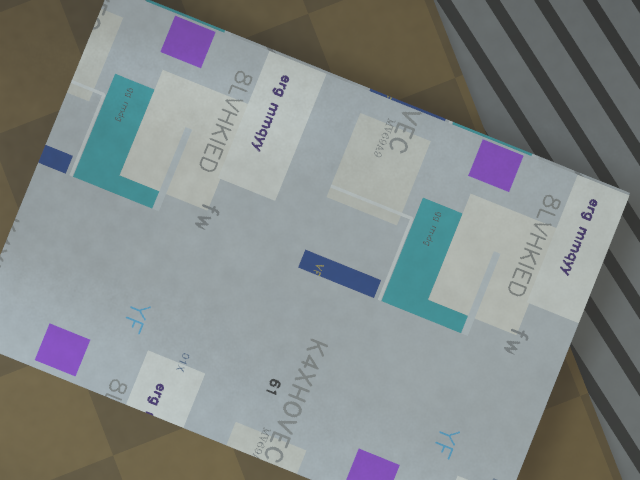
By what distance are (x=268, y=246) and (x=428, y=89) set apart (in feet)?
0.270

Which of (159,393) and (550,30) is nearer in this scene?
(159,393)

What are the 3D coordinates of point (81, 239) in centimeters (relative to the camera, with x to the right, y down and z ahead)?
(-7.8, 0.0, 44.5)

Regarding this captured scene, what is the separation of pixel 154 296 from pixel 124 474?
2.70 inches

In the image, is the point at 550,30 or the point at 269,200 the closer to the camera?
the point at 269,200

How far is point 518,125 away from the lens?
474mm

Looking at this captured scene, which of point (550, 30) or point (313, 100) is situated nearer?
point (313, 100)

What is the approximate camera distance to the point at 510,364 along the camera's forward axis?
44.4 cm

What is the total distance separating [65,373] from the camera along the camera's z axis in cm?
44.4

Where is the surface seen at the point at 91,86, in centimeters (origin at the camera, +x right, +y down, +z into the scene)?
(-7.5, -5.1, 44.6)

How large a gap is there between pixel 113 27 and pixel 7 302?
0.097 meters

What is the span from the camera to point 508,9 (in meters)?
0.475

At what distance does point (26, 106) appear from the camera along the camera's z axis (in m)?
0.473

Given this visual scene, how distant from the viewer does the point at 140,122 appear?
0.446m

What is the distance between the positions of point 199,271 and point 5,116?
9.3cm

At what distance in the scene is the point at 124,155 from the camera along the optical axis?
17.55 inches

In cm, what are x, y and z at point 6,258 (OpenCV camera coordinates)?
(-10.3, 0.6, 44.5)

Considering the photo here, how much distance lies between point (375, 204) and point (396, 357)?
51mm

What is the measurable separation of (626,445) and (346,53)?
0.551ft

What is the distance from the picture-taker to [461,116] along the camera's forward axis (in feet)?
1.549

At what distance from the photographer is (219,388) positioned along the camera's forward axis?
0.444 metres
